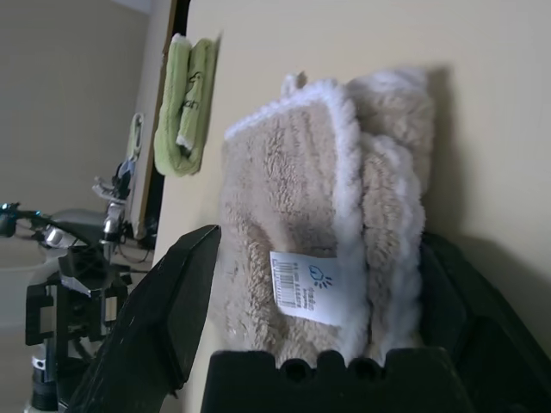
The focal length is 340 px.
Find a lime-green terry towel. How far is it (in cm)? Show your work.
Pixel: (181, 133)
Edge pixels: (174, 174), (194, 47)
Apparent span = √((194 − 174)² + (174 − 47)²) = 129 px
Actual span ≈ 15.9 cm
Depth = focal length × actual span / apparent span = 340 × 15.9 / 129 = 41.9 cm
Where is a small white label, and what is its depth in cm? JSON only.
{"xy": [308, 292], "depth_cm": 13.1}
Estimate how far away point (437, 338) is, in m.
0.090
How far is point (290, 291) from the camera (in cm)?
14.0
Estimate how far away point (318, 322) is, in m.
0.129
